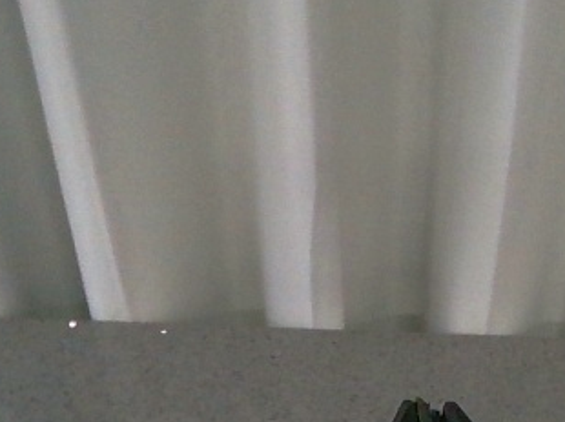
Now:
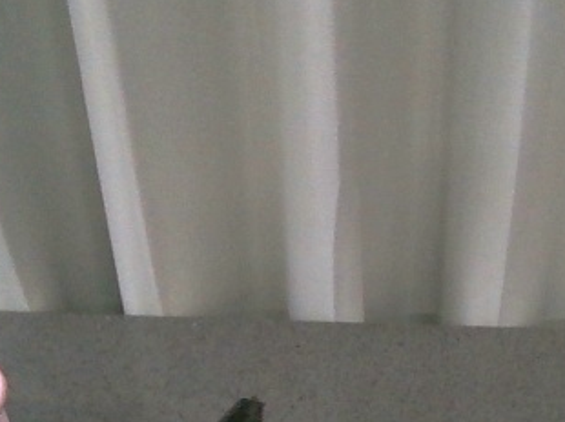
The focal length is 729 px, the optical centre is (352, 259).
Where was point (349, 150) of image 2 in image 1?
[326, 149]
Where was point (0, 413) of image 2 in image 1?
out of view
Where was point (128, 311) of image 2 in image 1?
[94, 317]
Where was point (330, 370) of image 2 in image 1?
[307, 384]
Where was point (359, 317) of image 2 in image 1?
[339, 323]
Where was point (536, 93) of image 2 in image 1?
[530, 89]
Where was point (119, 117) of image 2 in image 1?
[75, 113]
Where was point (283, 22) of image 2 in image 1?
[254, 10]
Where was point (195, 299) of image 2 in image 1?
[166, 303]
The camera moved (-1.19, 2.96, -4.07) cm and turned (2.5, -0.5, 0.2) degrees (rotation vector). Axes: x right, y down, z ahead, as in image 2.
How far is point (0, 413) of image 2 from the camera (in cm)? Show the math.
Same point in image 1: out of view, so can't triangulate
Depth by eye ≈ 39.8 cm
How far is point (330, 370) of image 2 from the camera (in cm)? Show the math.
Same point in image 1: (307, 384)
Lens distortion: small
Corrected for the turn = (307, 384) rotated by (-2.5, 0.5, -0.2) degrees = (314, 417)
Shift in y = 417 − 370 = 47 px
Pixels from centre = 417 − 259 = 158 px
Depth = (focal length × move down − pixels from centre × move ahead) / shift = (729 × 2.96 − 158 × (-4.07)) / 47 = (2157.84 − (-643.06)) / 47 = 2800.9 / 47 = 59.6 cm
